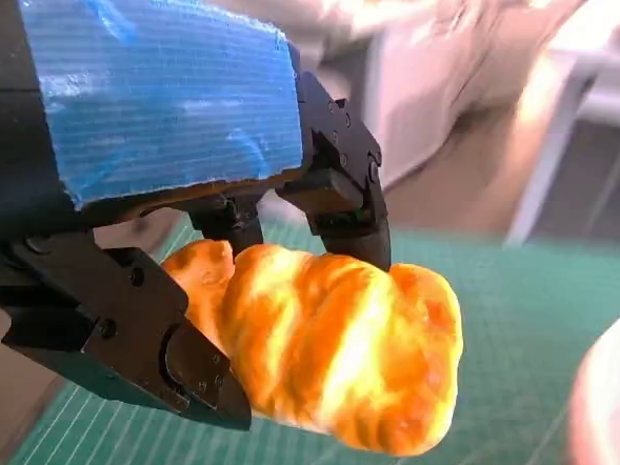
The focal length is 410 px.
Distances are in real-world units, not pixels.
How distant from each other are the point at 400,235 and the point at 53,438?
0.290 meters

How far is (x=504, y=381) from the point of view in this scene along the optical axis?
0.805 ft

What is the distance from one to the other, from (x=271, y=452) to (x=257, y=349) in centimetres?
12.7

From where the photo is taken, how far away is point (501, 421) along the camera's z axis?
22.4 cm

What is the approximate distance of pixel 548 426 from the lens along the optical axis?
0.222 metres

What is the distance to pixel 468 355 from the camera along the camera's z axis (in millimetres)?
261

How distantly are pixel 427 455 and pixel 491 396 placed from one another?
0.057 meters

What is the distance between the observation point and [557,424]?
0.223m

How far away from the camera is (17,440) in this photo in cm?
20.6

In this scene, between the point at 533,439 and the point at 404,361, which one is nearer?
the point at 404,361

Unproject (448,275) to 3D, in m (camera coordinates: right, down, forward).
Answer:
(0.109, 0.034, 0.327)

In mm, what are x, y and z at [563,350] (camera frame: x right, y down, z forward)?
(162, 76, 265)

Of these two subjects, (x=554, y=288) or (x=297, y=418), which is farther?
(x=554, y=288)

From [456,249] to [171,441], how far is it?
0.860 feet

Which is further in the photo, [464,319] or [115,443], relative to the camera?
[464,319]

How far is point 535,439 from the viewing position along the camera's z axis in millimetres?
216

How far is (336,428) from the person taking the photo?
107 millimetres

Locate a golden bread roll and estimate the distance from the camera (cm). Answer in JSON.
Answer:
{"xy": [332, 350], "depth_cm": 10.4}
